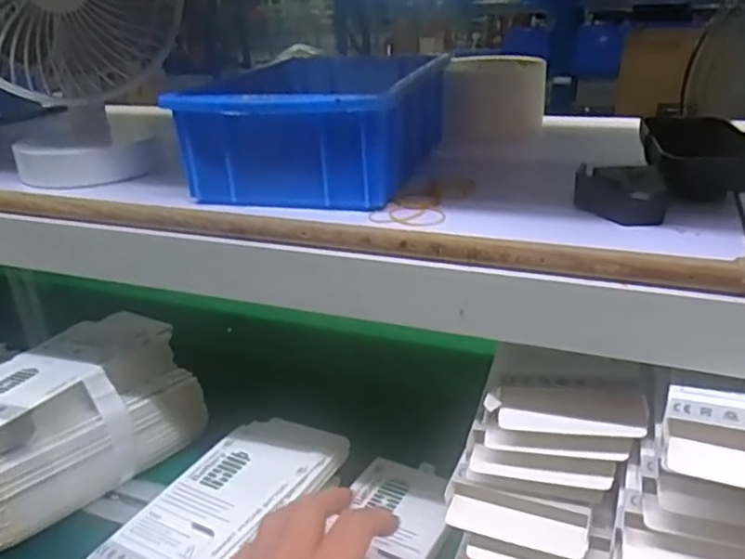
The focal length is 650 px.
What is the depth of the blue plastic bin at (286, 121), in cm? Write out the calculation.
Edges: (157, 103), (442, 100)
Physical size ≈ 18.2 cm
Size in the image = √((442 - 157)² + (103 - 100)²) = 285 px
Distance = focal length · physical size / size in the image = 650 · 18.2 / 285 = 41.5 cm
